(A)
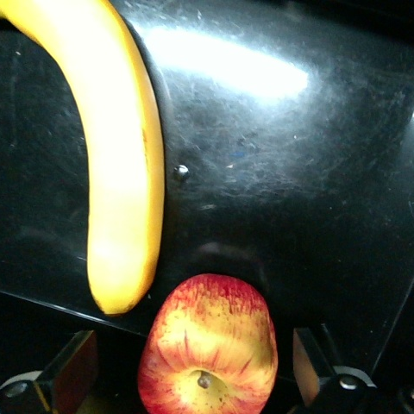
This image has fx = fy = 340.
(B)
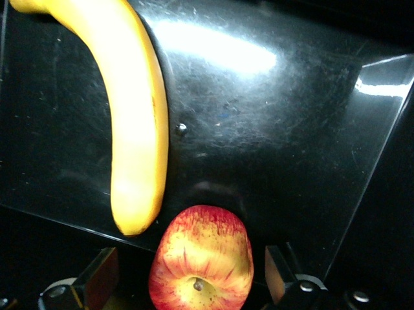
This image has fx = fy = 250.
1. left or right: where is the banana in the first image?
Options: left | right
left
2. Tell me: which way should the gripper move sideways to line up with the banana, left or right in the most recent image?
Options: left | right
left
